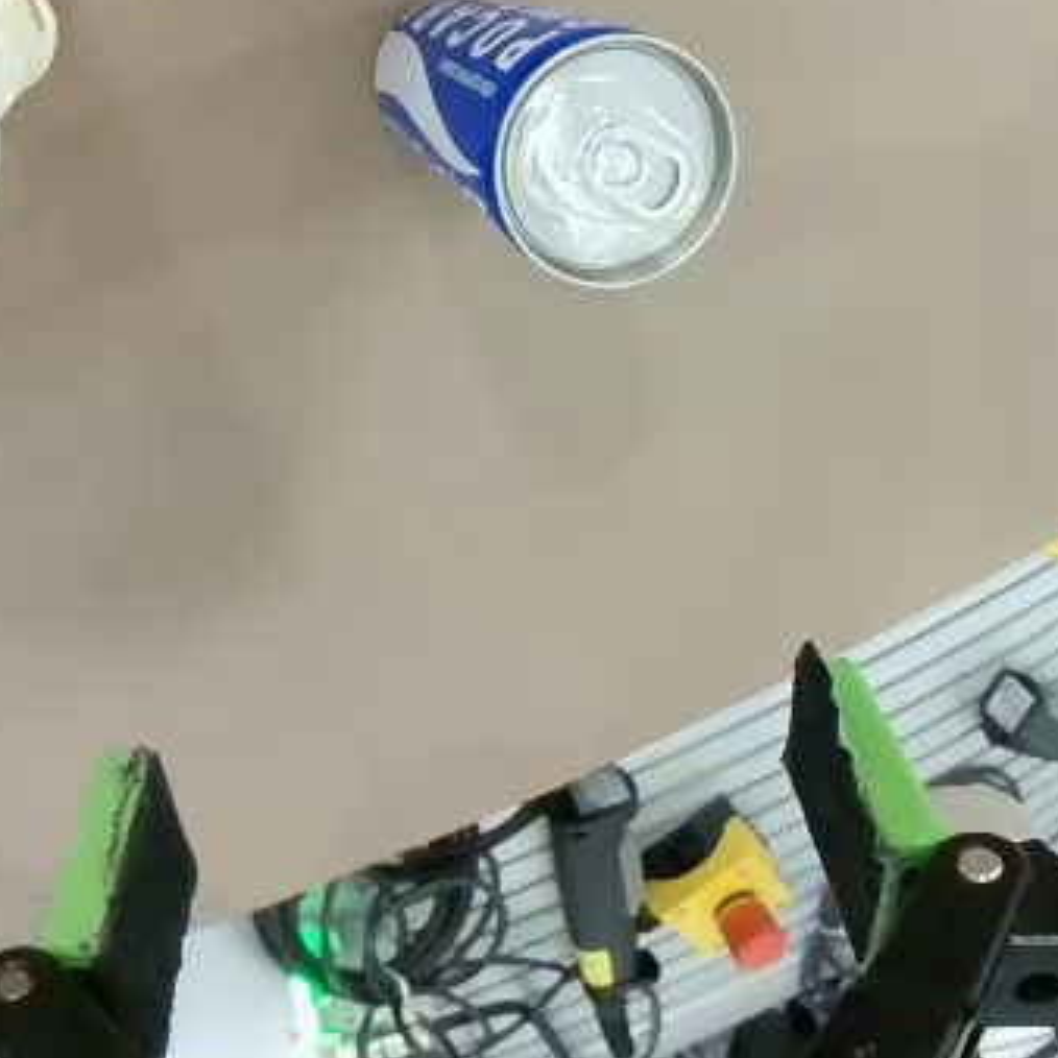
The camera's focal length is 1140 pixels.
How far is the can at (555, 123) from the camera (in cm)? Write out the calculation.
Physical span ≈ 4.6 cm
Opposite edges: (481, 205), (638, 34)
Span in pixels = √((638 − 481)² + (205 − 34)²) = 232 px
Distance from the camera = focal length × physical span ÷ span in pixels = 1140 × 4.6 ÷ 232 = 22.6 cm
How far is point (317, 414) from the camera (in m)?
0.373
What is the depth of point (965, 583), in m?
0.481
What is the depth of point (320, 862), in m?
0.461
